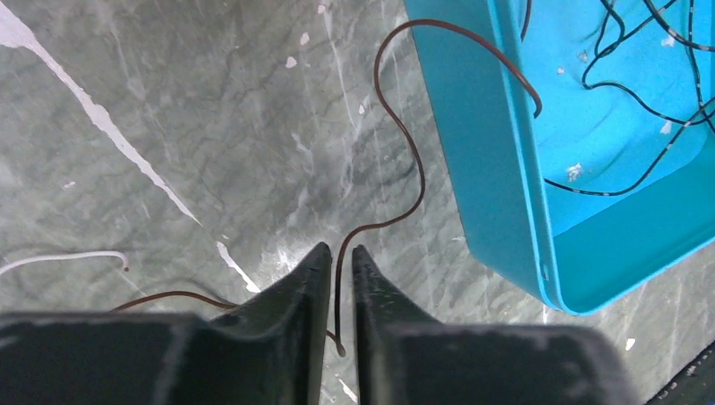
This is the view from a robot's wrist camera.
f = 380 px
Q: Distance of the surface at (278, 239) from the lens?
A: Around 169 millimeters
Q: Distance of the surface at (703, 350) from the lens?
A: Around 317 millimeters
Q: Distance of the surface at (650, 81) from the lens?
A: Around 214 millimeters
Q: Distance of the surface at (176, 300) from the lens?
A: Around 160 millimeters
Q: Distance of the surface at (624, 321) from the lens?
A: Around 268 millimeters
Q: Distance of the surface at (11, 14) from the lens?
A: Around 120 millimeters
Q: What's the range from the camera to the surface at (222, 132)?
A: Around 150 millimeters
